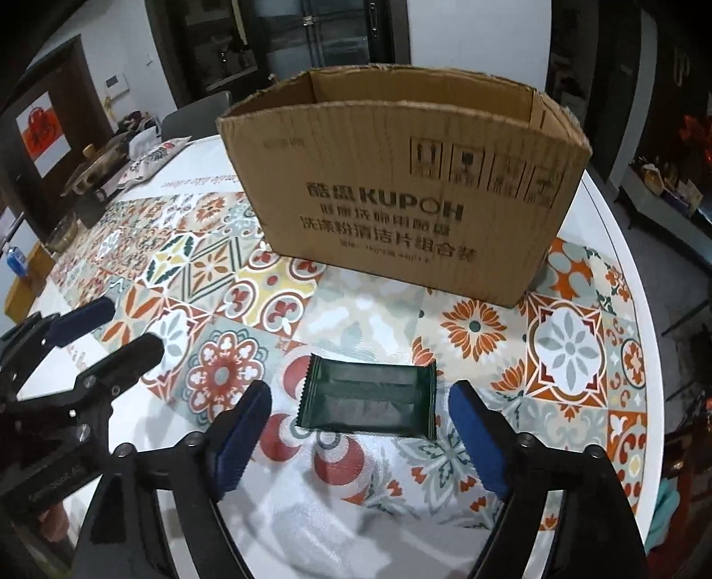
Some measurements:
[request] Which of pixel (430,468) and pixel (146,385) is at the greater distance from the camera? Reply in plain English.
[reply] Between pixel (430,468) and pixel (146,385), the one lying at greater depth is pixel (146,385).
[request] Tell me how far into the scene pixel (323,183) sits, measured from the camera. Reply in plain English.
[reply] Pixel (323,183) appears at a camera distance of 16.4 centimeters.
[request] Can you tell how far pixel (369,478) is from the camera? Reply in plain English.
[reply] The distance from the camera to pixel (369,478) is 15.1 centimeters.
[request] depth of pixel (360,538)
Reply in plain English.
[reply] Seen from the camera, pixel (360,538) lies at a depth of 12.8 centimeters.
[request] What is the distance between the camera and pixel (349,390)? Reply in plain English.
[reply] The estimated depth of pixel (349,390) from the camera is 18.4 centimeters.
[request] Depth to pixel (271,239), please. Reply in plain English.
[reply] The depth at pixel (271,239) is 24.4 centimeters.
